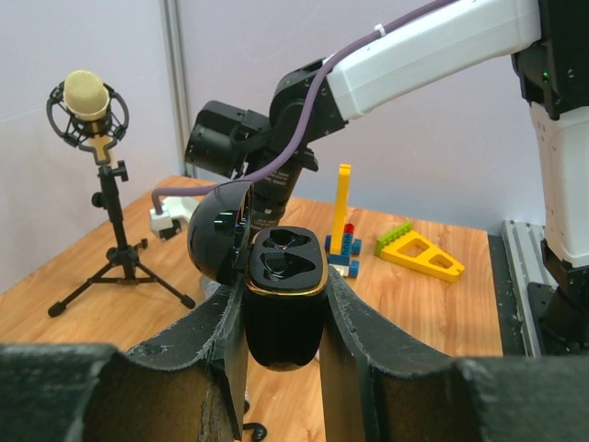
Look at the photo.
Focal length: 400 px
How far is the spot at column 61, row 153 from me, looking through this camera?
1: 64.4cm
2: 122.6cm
1
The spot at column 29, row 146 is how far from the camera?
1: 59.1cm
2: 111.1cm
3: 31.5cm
1
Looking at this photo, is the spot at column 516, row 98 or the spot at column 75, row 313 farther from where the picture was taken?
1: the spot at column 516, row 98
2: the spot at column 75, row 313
1
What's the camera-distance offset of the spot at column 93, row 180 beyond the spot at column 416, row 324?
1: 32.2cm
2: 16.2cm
2
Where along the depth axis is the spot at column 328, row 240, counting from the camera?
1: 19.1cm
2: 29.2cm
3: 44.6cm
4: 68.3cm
4
